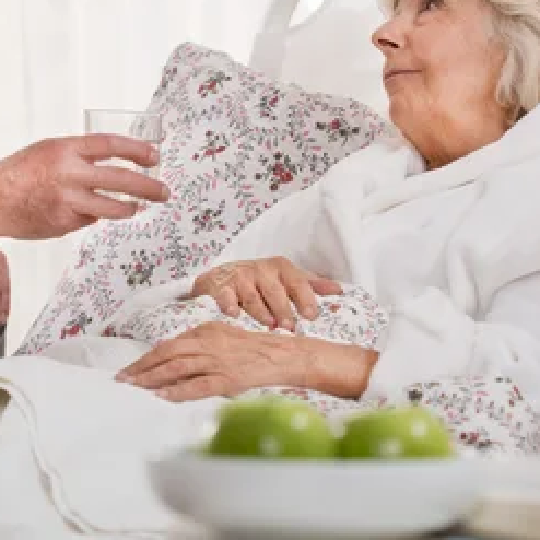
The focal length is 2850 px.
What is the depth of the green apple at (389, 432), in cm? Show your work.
Edge pixels: (337, 441), (453, 442)
Physical span ≈ 7.2 cm
Apparent span = √((453 - 337)² + (442 - 441)²) = 116 px
Depth = focal length · physical span / apparent span = 2850 · 7.2 / 116 = 176.9 cm
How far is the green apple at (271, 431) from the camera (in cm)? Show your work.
Edge pixels: (211, 438), (337, 441)
Physical span ≈ 7.8 cm
Apparent span = √((337 - 211)² + (441 - 438)²) = 126 px
Depth = focal length · physical span / apparent span = 2850 · 7.8 / 126 = 176.4 cm
